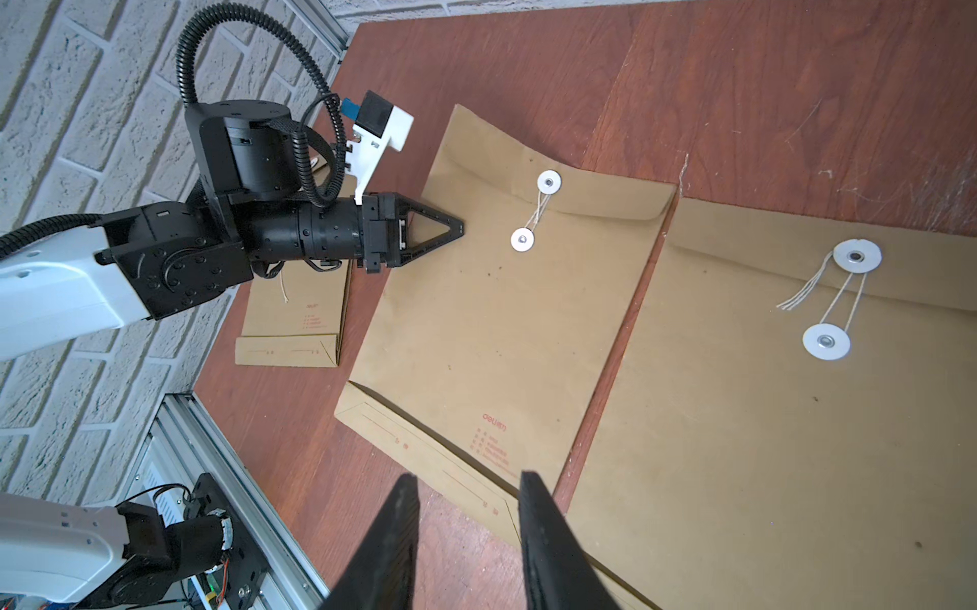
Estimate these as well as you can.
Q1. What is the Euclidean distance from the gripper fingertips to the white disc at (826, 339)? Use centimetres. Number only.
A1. 28.6

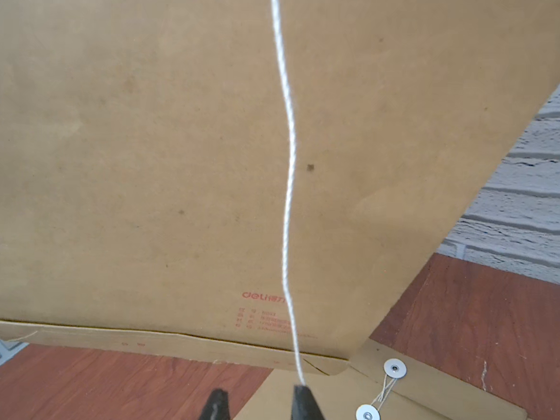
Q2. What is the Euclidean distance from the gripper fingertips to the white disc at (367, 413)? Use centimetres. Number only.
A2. 29.8

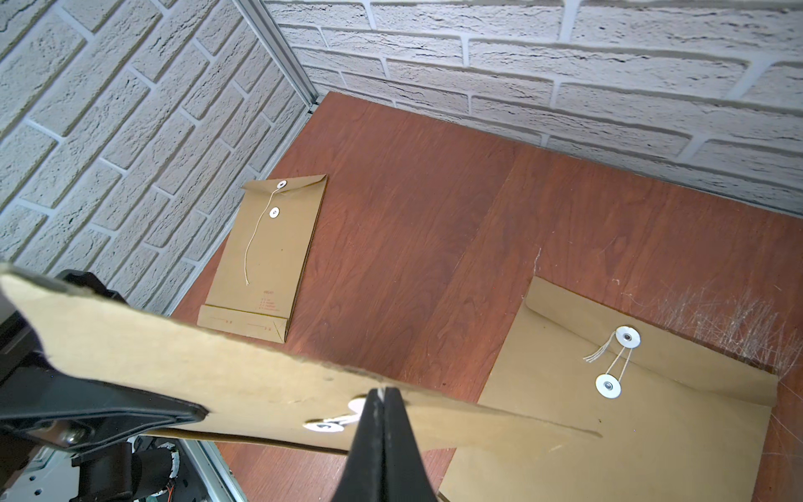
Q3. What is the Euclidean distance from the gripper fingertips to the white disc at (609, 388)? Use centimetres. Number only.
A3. 37.1

